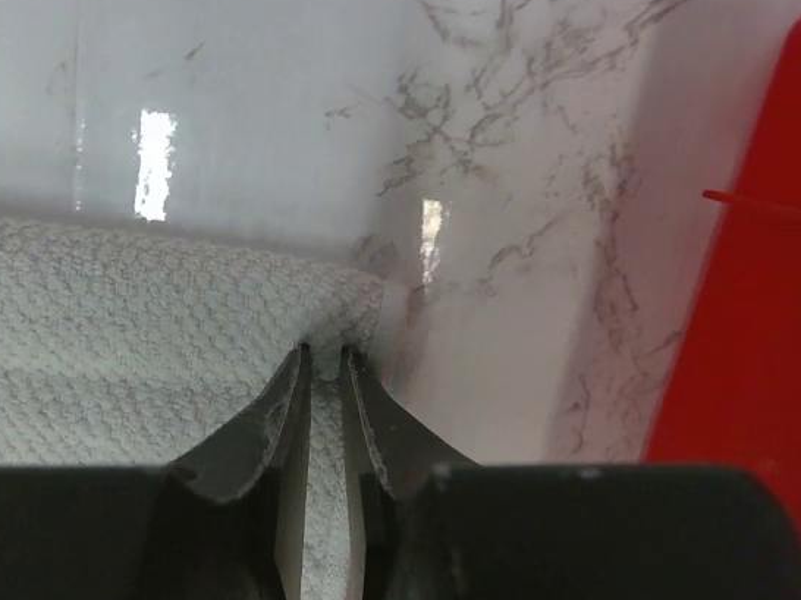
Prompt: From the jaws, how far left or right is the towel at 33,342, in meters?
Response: 0.076 m left

